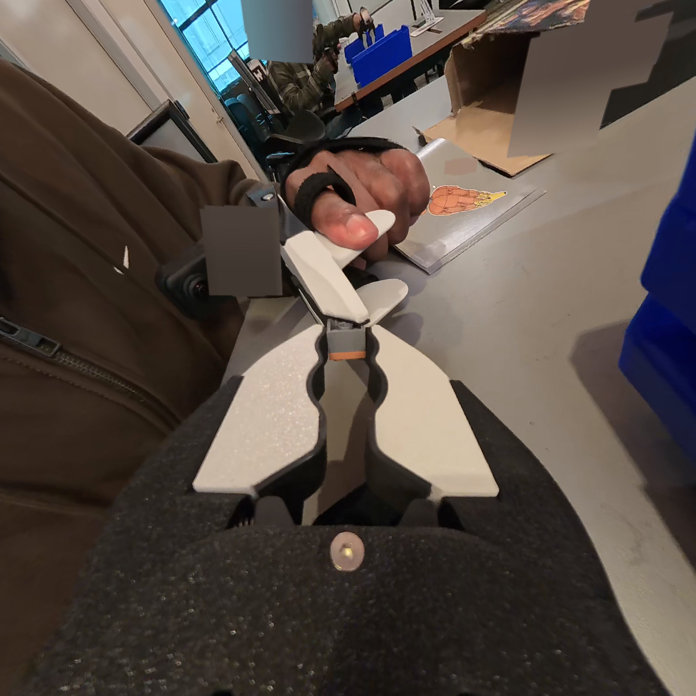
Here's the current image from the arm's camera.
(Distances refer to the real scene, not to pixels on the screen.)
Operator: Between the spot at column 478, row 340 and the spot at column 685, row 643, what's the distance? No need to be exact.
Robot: 15 centimeters
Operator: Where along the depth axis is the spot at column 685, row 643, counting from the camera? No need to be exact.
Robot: 10 centimeters
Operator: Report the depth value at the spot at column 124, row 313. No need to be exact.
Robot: 23 centimeters
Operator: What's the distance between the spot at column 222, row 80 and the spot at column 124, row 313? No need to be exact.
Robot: 509 centimeters
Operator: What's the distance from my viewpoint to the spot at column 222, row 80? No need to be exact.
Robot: 374 centimeters
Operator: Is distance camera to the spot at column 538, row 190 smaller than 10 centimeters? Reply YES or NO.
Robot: NO
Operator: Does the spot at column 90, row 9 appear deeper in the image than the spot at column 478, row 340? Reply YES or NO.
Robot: YES
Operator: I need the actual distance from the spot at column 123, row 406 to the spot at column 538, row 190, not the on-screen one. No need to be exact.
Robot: 38 centimeters
